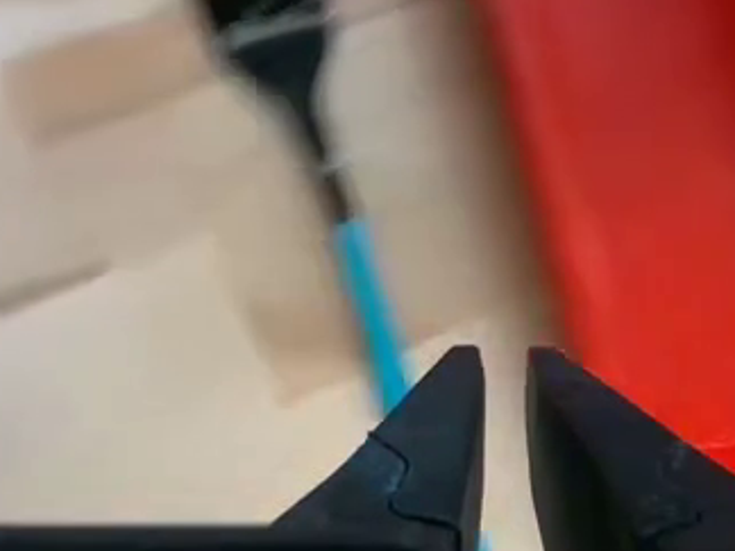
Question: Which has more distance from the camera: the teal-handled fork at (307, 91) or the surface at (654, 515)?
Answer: The teal-handled fork at (307, 91).

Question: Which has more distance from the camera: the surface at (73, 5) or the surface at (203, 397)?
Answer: The surface at (203, 397).

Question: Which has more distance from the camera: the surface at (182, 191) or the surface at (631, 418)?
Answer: The surface at (182, 191).

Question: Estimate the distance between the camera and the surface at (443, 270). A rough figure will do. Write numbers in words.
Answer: One hundred eighty-two millimetres.

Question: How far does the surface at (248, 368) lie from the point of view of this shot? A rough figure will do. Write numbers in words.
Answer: One hundred seventy-six millimetres.

